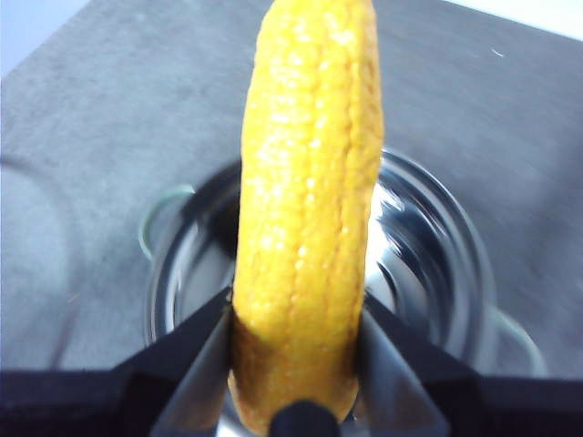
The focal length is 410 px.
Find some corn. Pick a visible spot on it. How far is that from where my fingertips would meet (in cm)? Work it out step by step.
Where the fingertips would meet: pixel (298, 296), depth ≈ 13.4 cm
Corn: pixel (310, 201), depth ≈ 9.6 cm
Forward = object depth − fingertip depth = 9.6 − 13.4 = -3.8 cm
Right of the fingertips ≈ 0.3 cm
Down from the fingertips ≈ -3.0 cm
Straight-line distance = √(forward² + right² + down²) = √((-3.8)² + 0.3² + (-3.0)²) = 4.9 cm
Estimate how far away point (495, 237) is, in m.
0.404
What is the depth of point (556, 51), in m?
0.483
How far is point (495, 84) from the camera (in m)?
0.480
